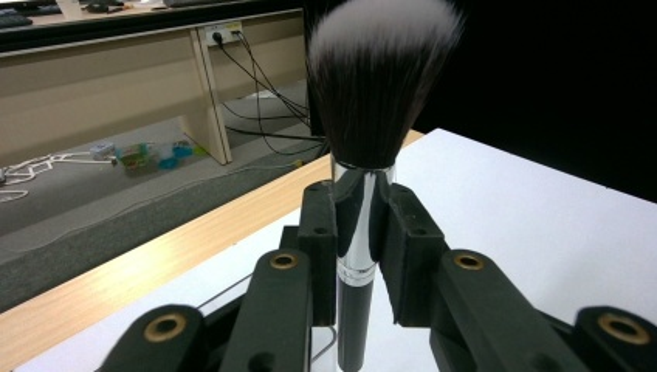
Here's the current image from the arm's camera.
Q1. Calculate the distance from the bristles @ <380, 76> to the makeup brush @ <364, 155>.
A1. They're about 0.8 in apart.

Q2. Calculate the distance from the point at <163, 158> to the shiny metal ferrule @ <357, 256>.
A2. They're about 77.6 in apart.

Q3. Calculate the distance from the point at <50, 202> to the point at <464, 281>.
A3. They're about 80.4 in apart.

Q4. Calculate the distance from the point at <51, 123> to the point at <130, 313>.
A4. They're about 51.9 in apart.

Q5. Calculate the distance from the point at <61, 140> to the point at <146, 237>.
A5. They're about 19.3 in apart.

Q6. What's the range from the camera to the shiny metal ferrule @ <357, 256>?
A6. That's 3.9 in.

